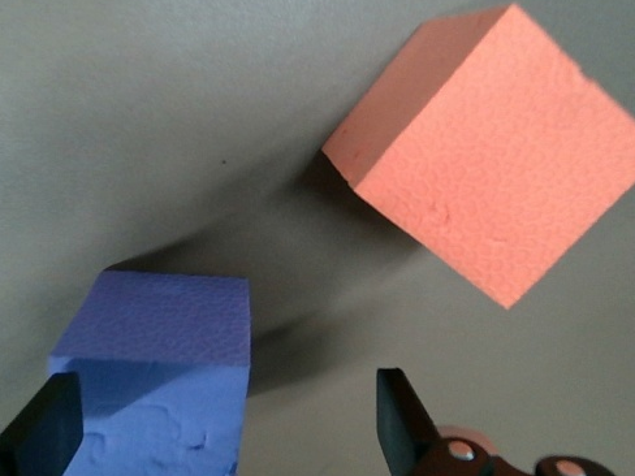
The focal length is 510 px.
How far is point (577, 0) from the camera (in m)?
0.18
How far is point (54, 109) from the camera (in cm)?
18.0
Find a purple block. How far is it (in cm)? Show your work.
Location: (154, 343)
Edges: (82, 386), (246, 386)
Apparent size = 246 - 82 = 164 px
Physical size ≈ 4.8 cm
Depth = focal length × physical size / apparent size = 510 × 4.8 / 164 = 14.9 cm
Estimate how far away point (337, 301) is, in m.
0.21
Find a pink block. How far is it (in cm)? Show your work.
Location: (482, 145)
Edges: (403, 230), (572, 59)
Apparent size = √((572 - 403)² + (230 - 59)²) = 240 px
Physical size ≈ 5.8 cm
Depth = focal length × physical size / apparent size = 510 × 5.8 / 240 = 12.3 cm
